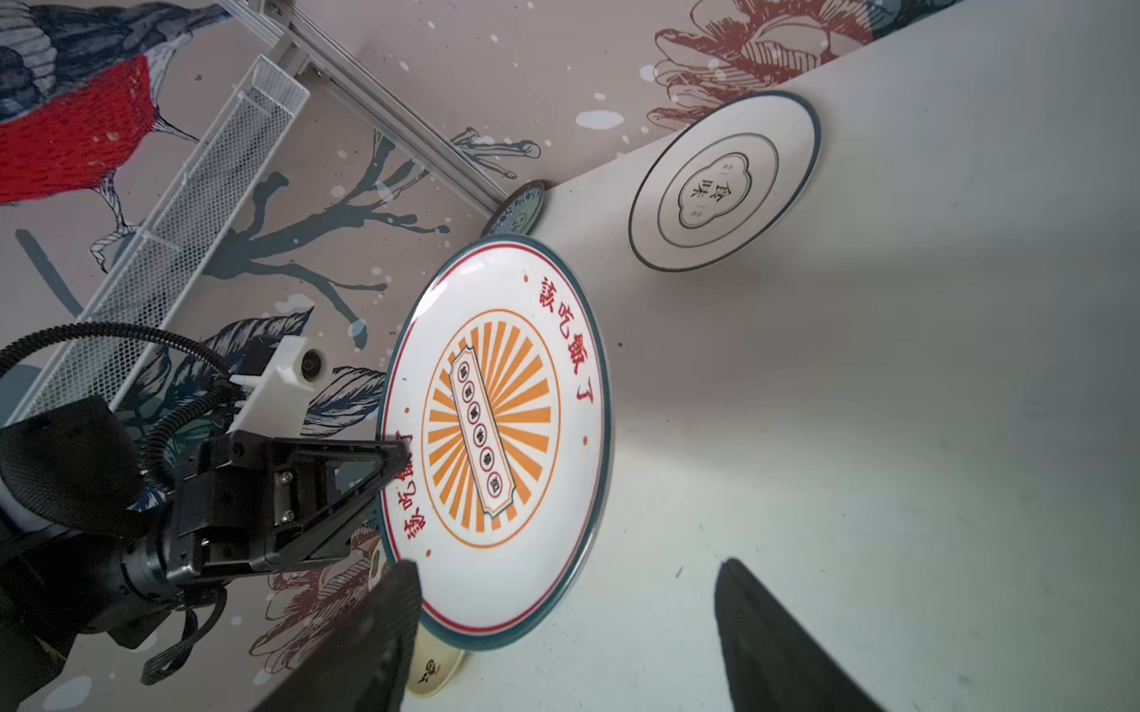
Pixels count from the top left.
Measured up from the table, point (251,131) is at 339 mm.
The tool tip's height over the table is 195 mm.
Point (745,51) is 32 mm above the table.
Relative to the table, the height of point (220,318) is 279 mm.
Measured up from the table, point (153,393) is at 297 mm.
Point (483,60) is 181 mm above the table.
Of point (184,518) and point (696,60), point (696,60) is lower.
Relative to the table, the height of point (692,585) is 0 mm.
